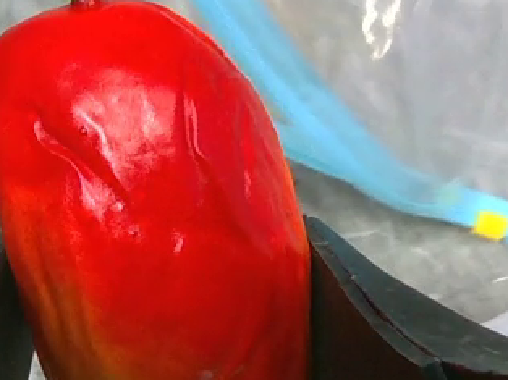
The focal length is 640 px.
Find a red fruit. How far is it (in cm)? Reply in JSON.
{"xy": [149, 214], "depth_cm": 10.3}
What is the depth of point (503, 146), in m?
0.248
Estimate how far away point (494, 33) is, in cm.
24.6
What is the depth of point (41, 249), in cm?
10.6
